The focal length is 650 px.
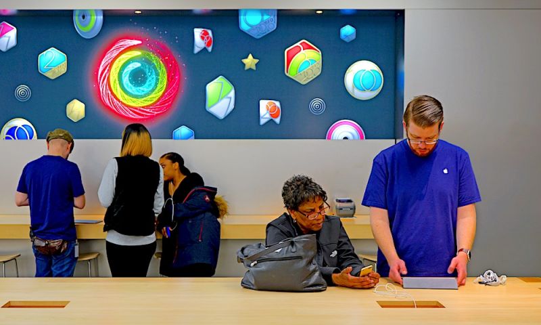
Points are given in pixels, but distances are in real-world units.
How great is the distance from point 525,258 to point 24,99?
4578mm

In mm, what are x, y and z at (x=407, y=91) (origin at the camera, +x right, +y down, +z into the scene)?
(1156, -596, 5492)

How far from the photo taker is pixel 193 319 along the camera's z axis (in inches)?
95.7

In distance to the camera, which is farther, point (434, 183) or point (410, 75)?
point (410, 75)

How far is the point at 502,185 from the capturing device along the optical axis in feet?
18.2

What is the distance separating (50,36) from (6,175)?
1.28 metres

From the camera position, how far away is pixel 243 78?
575 centimetres

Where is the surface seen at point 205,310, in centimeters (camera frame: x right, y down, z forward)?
(-25, 58, 256)

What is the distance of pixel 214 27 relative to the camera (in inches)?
226

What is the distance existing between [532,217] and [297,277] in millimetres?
3474

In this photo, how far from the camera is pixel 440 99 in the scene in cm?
550

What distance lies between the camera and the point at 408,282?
9.68 feet

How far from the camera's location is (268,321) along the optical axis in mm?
2395

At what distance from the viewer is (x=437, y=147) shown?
3094mm

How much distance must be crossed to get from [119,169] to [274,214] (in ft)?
5.84

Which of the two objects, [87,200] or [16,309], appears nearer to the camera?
[16,309]

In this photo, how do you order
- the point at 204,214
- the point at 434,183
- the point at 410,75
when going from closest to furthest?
1. the point at 434,183
2. the point at 204,214
3. the point at 410,75

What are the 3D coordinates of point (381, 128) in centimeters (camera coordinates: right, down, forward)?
(99, -30, 578)

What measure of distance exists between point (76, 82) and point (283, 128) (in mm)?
1865

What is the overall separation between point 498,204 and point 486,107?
833 mm

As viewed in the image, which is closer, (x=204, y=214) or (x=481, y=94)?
(x=204, y=214)

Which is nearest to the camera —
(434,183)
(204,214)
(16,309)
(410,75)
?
(16,309)

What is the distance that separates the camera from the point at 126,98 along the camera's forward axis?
5.71m
